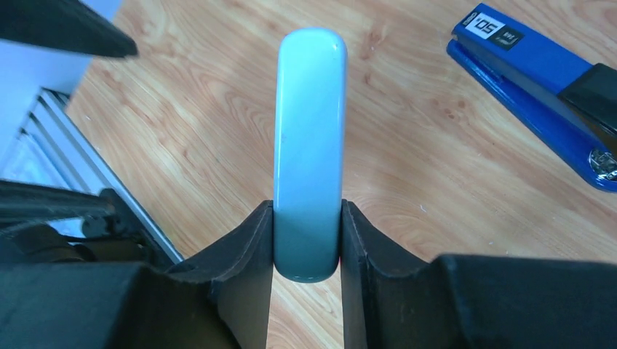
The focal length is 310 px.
1. How far is the spot at pixel column 434, row 318 from the bench at column 182, row 145? Report lengths in inches. Reply in plain English.
That's roughly 13.6 in.
2. Estimate depth: the bench at column 182, row 145. Report lengths in inches. Reply in plain English.
Its depth is about 13.6 in.
3. Quick one: the spot at pixel column 337, row 120 or the spot at pixel column 172, row 36, which is farther out from the camera? Reply in plain English.
The more distant is the spot at pixel column 172, row 36.
